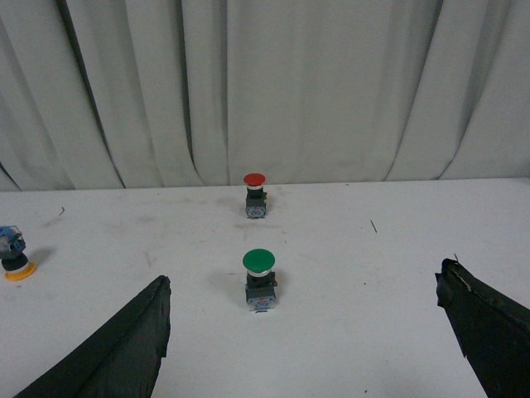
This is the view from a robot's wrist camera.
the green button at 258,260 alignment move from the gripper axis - Left by 17 millimetres; down by 187 millimetres.
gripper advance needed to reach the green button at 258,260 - 231 millimetres.
